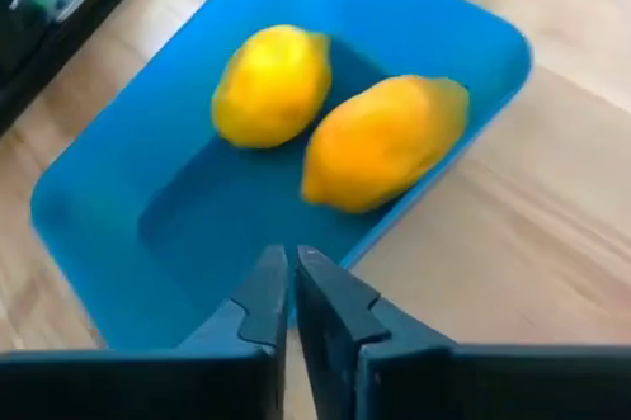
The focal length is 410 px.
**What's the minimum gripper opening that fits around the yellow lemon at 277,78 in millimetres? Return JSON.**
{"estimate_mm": 47}

